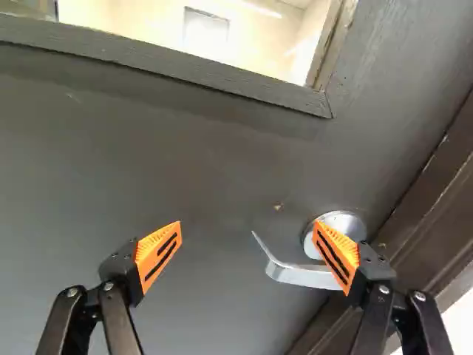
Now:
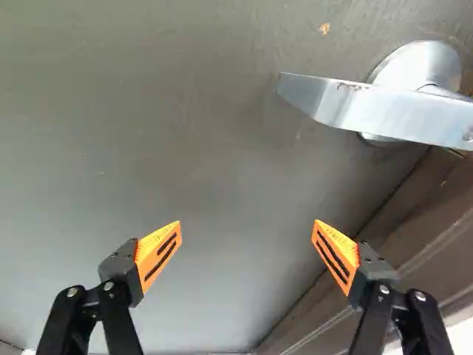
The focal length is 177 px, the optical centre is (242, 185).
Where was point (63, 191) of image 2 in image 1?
hidden
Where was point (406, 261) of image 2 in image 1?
[337, 320]
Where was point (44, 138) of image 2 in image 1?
[115, 245]
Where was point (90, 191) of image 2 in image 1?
hidden
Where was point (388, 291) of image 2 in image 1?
on the gripper
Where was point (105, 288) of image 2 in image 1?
on the gripper
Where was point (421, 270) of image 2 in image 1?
[345, 328]
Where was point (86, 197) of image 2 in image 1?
hidden
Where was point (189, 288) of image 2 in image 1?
[184, 339]
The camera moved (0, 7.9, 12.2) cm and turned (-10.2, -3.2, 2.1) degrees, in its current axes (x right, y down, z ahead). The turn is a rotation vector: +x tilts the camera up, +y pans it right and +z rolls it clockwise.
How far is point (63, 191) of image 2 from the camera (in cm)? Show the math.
In image 1: hidden, so can't triangulate
Depth ≈ 16.3 cm
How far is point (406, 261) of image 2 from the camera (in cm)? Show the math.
In image 1: (337, 320)
Lens distortion: small
With the camera's turn undone = (337, 320) rotated by (10.2, 3.2, -2.1) degrees = (343, 276)
Shift in x = 343 - 406 = -63 px
Pixels from centre = 343 - 242 = 101 px
Depth = (focal length · move right - pixels from centre · move ahead) / shift = (177 · 0 - 101 · 12.2) / (-63) = (0 - 1232.2) / (-63) = -1232.2 / (-63) = 19.6 cm
